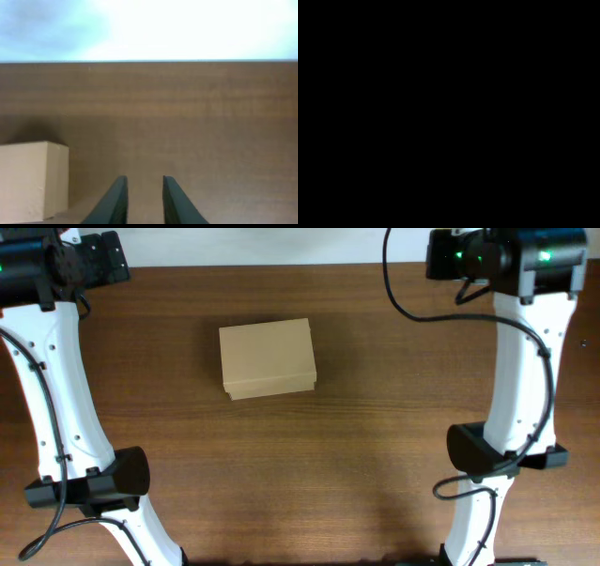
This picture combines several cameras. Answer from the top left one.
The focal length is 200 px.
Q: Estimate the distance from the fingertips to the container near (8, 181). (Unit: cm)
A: 36.1 cm
